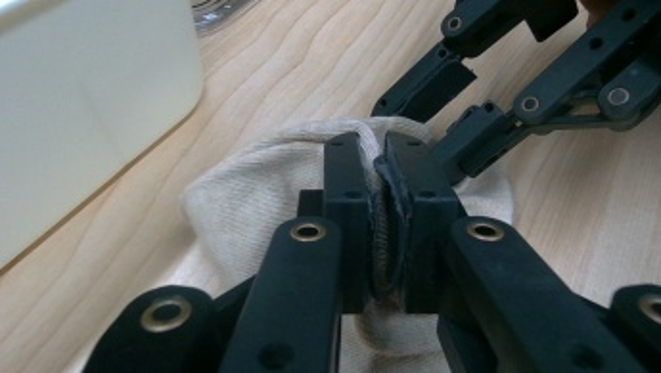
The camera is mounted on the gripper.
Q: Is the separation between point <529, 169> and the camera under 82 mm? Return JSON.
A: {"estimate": false}
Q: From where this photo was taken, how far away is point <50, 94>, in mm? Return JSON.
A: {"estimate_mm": 114}
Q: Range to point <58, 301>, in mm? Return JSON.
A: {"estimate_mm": 134}
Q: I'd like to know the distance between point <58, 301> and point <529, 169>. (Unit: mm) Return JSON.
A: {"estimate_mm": 178}
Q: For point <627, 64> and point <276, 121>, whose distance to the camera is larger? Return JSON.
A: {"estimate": "point <276, 121>"}
